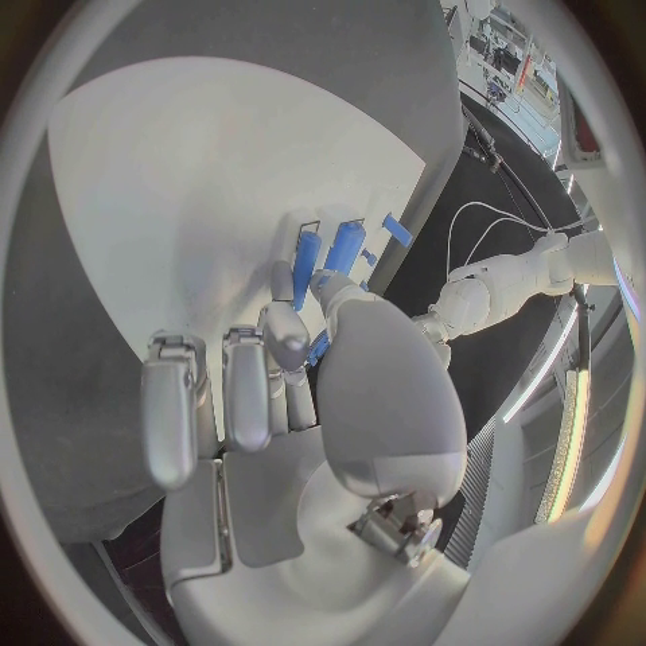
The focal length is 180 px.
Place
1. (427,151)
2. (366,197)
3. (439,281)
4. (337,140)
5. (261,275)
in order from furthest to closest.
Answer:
(439,281)
(427,151)
(366,197)
(261,275)
(337,140)

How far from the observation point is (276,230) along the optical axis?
0.370 ft

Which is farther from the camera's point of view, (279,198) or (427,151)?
(427,151)

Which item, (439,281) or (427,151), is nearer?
(427,151)

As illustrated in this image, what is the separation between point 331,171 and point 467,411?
1195mm

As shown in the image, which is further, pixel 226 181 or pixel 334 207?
pixel 334 207

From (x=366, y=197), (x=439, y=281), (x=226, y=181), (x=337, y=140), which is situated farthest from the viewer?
(x=439, y=281)

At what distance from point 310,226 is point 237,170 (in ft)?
0.19

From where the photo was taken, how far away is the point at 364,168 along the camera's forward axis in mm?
134

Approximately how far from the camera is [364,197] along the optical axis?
161 millimetres

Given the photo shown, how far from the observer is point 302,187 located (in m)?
0.10

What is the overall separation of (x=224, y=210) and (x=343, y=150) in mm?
90

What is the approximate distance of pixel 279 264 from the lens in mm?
127

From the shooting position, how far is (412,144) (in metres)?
0.16

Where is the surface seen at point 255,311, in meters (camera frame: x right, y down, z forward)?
(-0.051, -0.007, 0.148)

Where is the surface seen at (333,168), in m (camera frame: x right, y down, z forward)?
(0.012, -0.087, 0.111)

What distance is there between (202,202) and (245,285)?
6.1 centimetres

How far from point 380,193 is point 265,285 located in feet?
0.50

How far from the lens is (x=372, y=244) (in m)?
0.25

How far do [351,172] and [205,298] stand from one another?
0.13 m

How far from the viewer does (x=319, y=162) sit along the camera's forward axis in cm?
10.0

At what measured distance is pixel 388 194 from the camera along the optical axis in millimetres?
196

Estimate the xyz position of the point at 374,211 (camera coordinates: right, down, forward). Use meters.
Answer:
(0.071, -0.107, 0.197)
